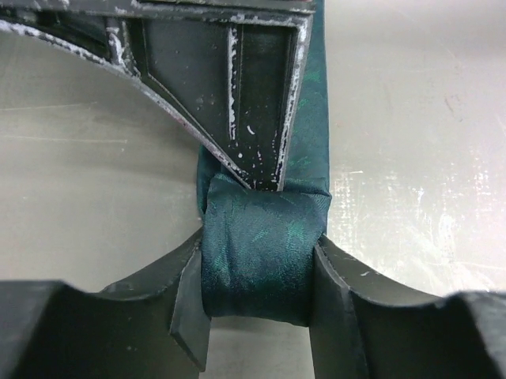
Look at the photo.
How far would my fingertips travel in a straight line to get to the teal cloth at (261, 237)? 3.3 cm
